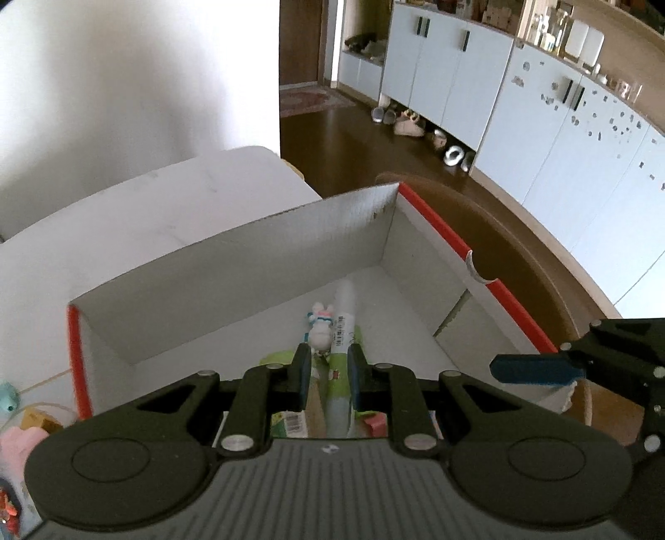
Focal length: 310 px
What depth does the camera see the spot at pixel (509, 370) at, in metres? 0.143 metres
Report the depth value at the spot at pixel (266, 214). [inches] 14.9 inches
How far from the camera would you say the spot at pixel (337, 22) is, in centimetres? 203.3 centimetres
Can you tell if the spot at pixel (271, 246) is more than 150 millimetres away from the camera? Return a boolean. true
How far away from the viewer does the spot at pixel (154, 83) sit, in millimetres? 764 millimetres
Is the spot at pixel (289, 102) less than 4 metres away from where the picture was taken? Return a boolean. true
